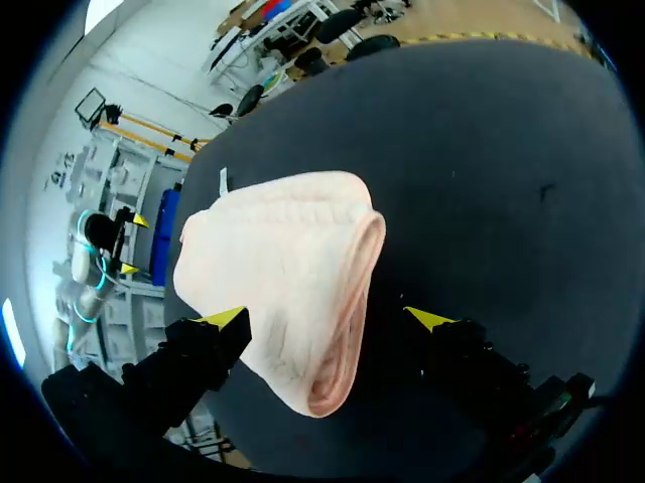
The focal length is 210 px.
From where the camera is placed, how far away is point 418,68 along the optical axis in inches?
6.00

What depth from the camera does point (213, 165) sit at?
0.45 meters

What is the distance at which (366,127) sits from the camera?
0.590ft

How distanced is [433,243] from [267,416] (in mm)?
276

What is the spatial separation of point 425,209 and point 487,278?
62 millimetres

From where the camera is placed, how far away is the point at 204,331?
6.8 centimetres

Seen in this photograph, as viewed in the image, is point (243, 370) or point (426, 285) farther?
point (243, 370)

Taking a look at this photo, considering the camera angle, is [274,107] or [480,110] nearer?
[480,110]

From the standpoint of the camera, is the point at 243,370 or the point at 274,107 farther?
the point at 274,107

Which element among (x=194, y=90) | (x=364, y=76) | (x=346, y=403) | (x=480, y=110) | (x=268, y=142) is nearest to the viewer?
(x=480, y=110)

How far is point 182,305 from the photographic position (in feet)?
1.38

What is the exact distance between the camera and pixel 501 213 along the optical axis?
0.324 feet

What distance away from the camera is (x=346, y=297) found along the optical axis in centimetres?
13.2

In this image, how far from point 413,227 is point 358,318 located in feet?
0.24

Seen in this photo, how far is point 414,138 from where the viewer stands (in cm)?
14.7

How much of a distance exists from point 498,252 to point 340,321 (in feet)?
0.36

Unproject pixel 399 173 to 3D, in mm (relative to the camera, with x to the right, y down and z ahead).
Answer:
(55, -51, 151)

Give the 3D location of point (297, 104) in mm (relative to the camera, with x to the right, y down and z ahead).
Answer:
(-45, -203, 269)

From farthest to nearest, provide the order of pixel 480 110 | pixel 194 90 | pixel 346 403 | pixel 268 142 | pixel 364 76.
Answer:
pixel 194 90
pixel 268 142
pixel 364 76
pixel 346 403
pixel 480 110

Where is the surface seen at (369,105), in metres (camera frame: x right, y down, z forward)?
(0.043, -0.138, 0.184)

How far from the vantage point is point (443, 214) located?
0.12 meters

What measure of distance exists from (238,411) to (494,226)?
0.40 meters

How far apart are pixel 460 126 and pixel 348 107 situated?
0.13m
